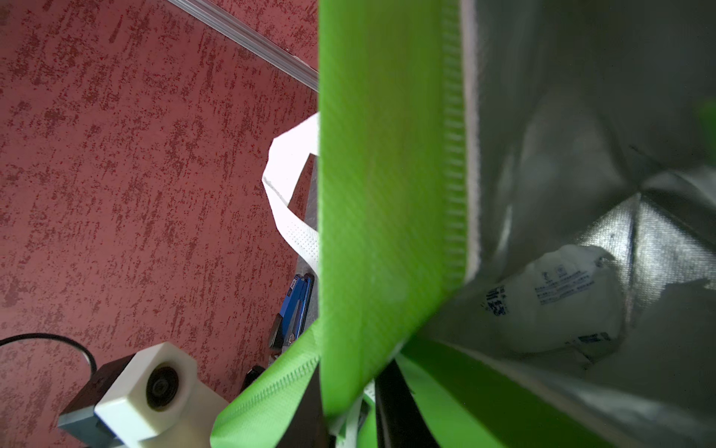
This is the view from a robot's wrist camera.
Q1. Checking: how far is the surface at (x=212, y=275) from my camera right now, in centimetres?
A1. 56.7 centimetres

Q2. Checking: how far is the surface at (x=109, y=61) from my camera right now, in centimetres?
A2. 48.8 centimetres

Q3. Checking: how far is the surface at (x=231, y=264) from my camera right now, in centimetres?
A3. 59.4 centimetres

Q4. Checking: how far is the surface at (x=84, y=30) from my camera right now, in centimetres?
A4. 47.0 centimetres

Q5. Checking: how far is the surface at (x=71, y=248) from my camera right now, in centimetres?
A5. 44.2 centimetres

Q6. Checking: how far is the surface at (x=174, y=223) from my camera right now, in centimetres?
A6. 53.3 centimetres

